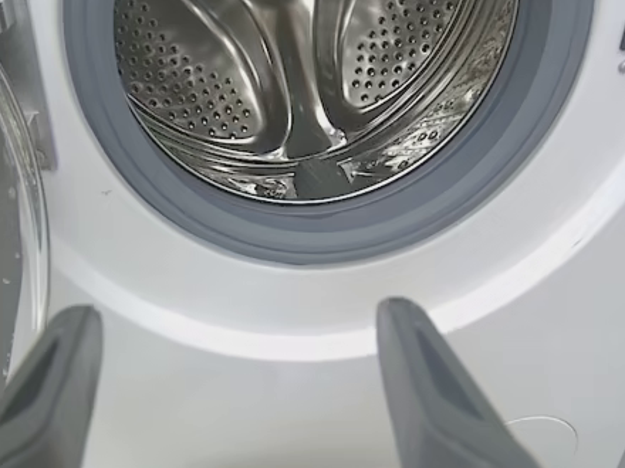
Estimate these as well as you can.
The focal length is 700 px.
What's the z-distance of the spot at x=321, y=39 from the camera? Estimated at 33.1 in.
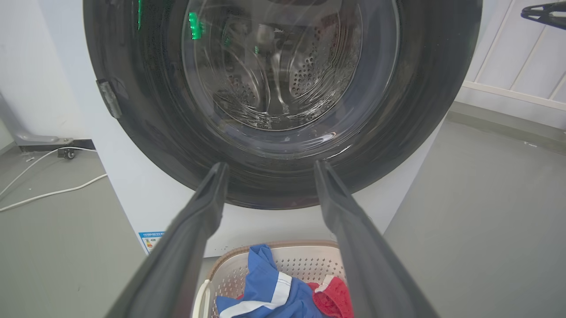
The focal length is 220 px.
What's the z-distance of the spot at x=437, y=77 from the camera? Estimated at 12.1 in.
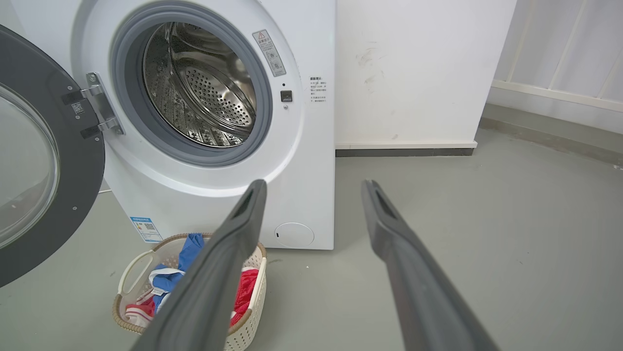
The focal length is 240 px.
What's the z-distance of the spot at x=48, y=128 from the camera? Estimated at 16.8 in.
